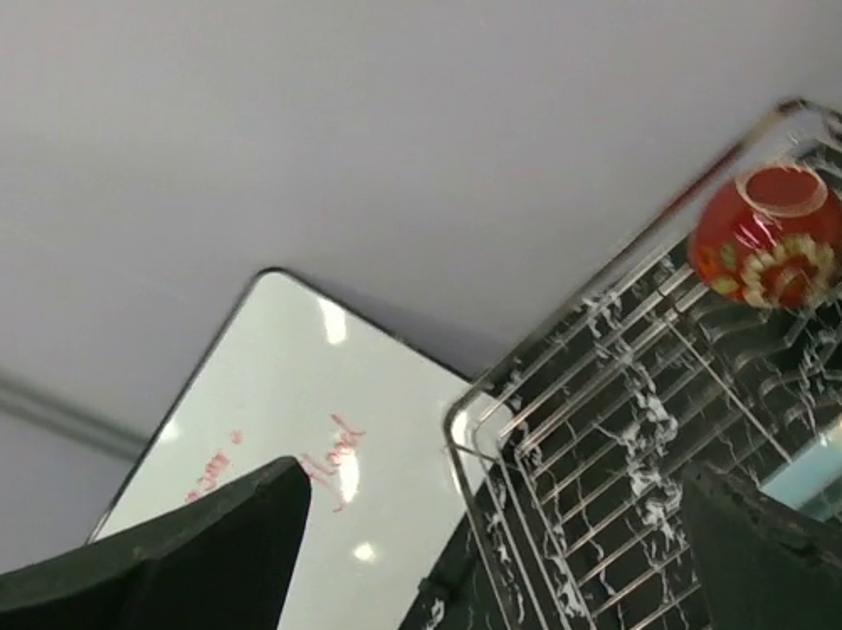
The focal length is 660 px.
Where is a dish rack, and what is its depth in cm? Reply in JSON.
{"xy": [652, 375], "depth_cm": 61.3}
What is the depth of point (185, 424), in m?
0.62
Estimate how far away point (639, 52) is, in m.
0.54
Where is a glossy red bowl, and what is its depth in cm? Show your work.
Position in the image: (767, 239)
Endpoints: (764, 306), (771, 166)
Span in the image = sqrt((771 - 764)**2 + (306 - 166)**2) = 140 px
Actual span ~ 10.3 cm
Distance from the camera = focal length * actual span / span in the image = 660 * 10.3 / 140 = 48.6 cm
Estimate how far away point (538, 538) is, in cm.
60.9
